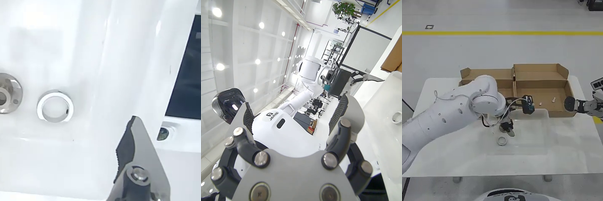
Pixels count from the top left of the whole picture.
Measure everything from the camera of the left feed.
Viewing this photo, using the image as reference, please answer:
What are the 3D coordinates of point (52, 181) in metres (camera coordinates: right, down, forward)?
(-0.053, 0.094, 0.227)

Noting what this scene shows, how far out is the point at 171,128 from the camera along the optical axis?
747 millimetres

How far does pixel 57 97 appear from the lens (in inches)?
10.73

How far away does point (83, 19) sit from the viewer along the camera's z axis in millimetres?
253

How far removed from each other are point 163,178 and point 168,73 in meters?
0.228

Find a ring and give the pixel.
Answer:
(55,105)

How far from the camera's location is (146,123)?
1.064 ft

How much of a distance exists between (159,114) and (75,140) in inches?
4.82

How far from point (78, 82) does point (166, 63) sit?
0.377 feet

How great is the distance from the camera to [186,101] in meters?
0.752

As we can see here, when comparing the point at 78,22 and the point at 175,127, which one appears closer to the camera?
the point at 78,22

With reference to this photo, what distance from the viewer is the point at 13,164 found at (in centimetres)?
24.1

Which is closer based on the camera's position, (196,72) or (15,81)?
(15,81)

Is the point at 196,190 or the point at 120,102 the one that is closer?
the point at 120,102

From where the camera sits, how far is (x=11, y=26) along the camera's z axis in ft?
0.749

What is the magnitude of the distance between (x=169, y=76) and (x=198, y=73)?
0.484 meters

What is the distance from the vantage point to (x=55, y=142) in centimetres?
29.5

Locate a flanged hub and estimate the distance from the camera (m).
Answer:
(2, 93), 0.235 m

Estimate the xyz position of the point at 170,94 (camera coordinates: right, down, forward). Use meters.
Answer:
(0.091, -0.008, 0.319)
